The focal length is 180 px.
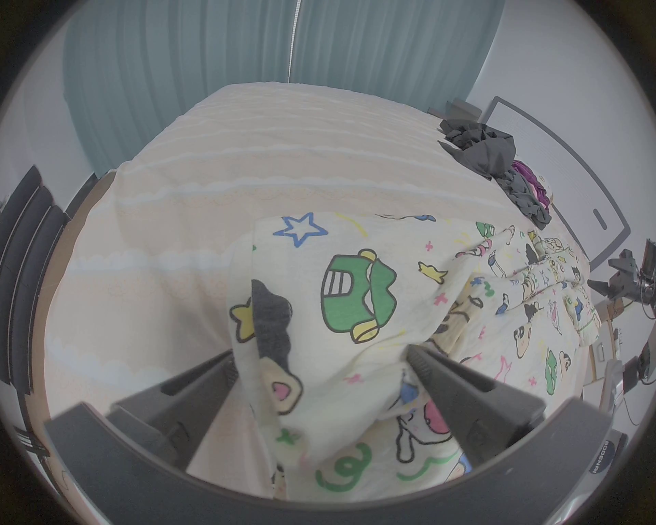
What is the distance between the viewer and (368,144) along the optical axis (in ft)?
0.767

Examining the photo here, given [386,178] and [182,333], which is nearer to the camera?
[182,333]

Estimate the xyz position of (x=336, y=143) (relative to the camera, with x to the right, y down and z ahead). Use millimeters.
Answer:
(12, -163, 216)

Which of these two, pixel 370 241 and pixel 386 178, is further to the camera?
pixel 386 178

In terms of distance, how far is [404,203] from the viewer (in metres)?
0.161

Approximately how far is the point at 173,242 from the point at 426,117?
1.177 m

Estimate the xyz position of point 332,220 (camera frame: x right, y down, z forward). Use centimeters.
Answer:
(0.3, -2.5, 10.5)

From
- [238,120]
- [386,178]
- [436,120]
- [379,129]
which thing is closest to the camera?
[386,178]

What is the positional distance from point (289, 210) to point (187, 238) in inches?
3.01

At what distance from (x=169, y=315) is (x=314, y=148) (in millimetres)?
222

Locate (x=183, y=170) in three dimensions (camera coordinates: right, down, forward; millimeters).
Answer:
(-153, -98, 143)

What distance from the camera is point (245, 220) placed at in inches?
4.63

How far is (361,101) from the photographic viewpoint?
0.519 metres

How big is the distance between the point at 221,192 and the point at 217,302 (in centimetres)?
9.7

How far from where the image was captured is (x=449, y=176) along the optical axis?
0.780ft

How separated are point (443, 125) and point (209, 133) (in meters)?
0.747

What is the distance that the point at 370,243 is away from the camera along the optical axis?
103 mm

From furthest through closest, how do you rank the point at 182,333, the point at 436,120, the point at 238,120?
the point at 436,120 > the point at 238,120 > the point at 182,333

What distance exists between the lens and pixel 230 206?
0.405 feet

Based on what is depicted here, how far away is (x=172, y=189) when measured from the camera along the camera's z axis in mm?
126

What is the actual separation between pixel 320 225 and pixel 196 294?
8.1cm

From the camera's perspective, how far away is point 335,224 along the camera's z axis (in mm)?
103

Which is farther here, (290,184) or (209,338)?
(290,184)
